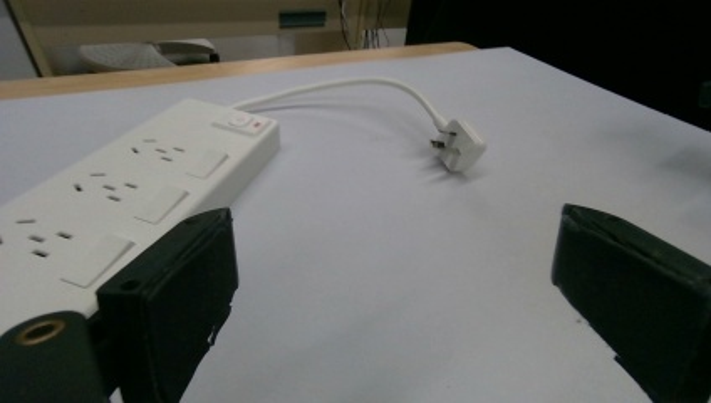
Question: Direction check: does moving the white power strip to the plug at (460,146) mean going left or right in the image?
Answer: right

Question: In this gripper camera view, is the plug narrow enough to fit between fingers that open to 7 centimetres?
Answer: yep

